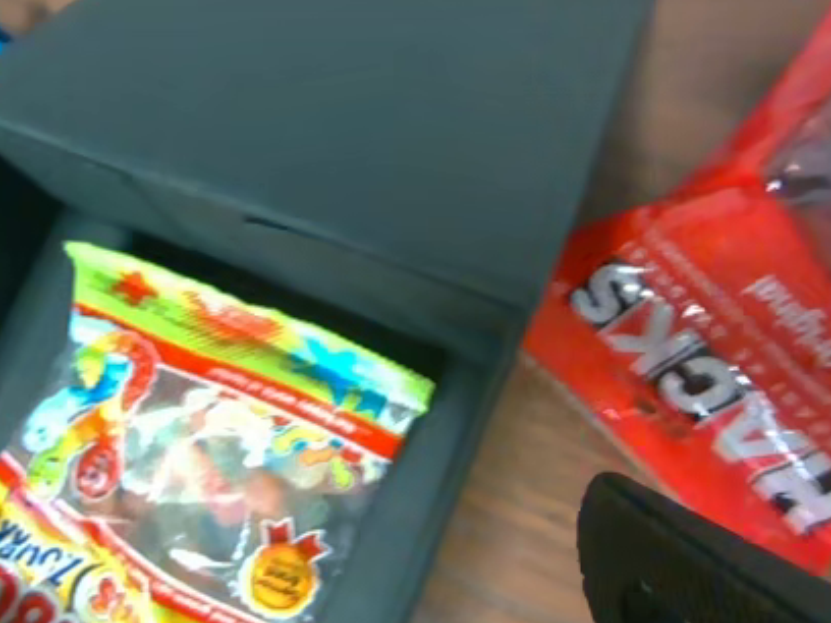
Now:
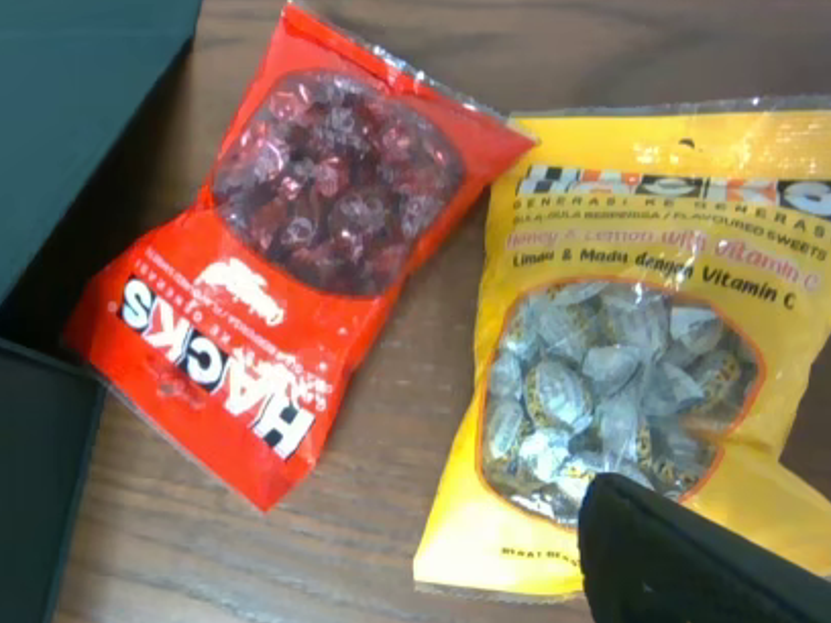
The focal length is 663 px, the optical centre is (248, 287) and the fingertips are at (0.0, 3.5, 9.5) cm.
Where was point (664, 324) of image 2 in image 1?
out of view
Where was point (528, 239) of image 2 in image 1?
out of view
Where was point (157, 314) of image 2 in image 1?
[642, 314]
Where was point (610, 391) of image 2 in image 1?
out of view
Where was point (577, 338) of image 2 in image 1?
out of view
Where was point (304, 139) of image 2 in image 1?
out of view
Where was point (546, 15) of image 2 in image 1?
out of view
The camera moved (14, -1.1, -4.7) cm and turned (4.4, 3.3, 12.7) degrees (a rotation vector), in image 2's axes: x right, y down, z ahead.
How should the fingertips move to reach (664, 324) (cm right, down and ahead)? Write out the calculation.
Match in image 1: out of view, so can't triangulate
Estimated depth: about 19.2 cm
Right of the camera: about 12.2 cm
Down from the camera: about 1.1 cm
Offset = (right, down, depth) - fingertips = (12.2, 1.1, 19.2) - (0.0, 3.5, 9.5) = (12.2, -2.4, 9.7) cm
Between the fingers? no
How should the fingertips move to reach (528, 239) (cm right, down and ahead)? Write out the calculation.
Match in image 1: out of view, so can't triangulate
Estimated depth: about 21.8 cm
Right of the camera = (x - centre x) * depth / focal length = (528 - 248) * 21.8 / 663 = 9.2 cm
Down from the camera = (y - centre y) * depth / focal length = (239 - 287) * 21.8 / 663 = -1.6 cm
Offset = (right, down, depth) - fingertips = (9.2, -1.6, 21.8) - (0.0, 3.5, 9.5) = (9.2, -5.1, 12.3) cm
Between the fingers? no
